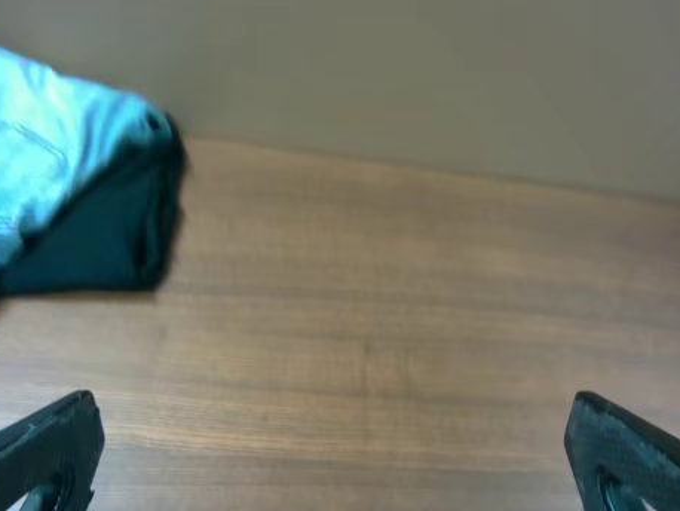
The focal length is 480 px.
- the dark cloth at (101,250) lateral position vs fingertips: Left: 19.2 centimeters
- the dark cloth at (101,250) offset from the gripper tips along pointing direction: 27.8 centimeters
